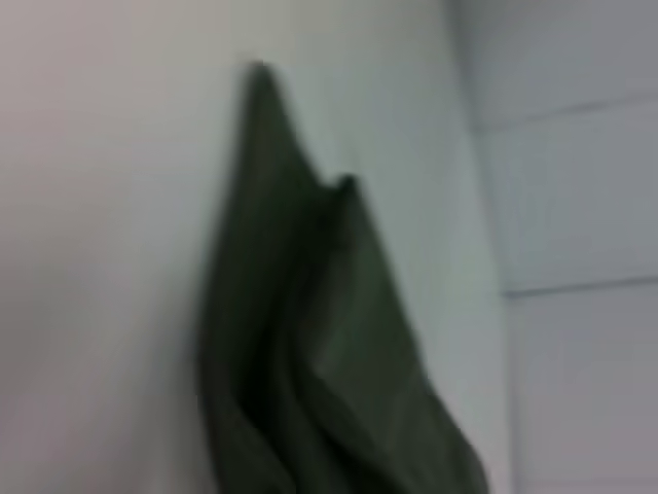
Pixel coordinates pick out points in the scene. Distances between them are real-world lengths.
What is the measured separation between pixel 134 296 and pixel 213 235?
0.05 metres

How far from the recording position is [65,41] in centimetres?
16.1

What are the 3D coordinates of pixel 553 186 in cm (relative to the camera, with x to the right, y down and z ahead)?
(38.7, -10.8, 105.5)

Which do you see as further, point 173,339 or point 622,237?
point 622,237

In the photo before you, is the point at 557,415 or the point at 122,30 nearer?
the point at 122,30

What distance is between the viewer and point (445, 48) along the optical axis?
82.3cm

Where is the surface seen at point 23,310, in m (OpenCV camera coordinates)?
(-0.066, 0.013, 0.139)

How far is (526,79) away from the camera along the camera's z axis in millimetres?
931

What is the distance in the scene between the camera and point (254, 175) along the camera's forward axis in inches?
9.85

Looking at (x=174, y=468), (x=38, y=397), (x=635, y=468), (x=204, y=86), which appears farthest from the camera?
(x=635, y=468)

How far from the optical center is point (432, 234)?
0.59 meters

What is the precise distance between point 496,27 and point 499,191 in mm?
292

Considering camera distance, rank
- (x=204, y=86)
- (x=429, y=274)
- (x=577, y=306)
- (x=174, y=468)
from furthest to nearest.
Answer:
(x=577, y=306) > (x=429, y=274) > (x=204, y=86) > (x=174, y=468)

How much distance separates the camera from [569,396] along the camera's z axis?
1.06 metres

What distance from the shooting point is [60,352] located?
0.483 feet

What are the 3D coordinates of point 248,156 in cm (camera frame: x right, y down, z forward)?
(-2.9, -3.7, 24.8)

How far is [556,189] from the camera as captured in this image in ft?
3.47

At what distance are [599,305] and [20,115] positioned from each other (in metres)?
1.18

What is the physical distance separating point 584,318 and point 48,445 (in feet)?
3.79

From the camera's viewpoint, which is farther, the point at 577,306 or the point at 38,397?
the point at 577,306

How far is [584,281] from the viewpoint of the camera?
1.19 m

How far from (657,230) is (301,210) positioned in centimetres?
98.3

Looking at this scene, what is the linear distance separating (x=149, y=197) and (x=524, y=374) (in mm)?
1048
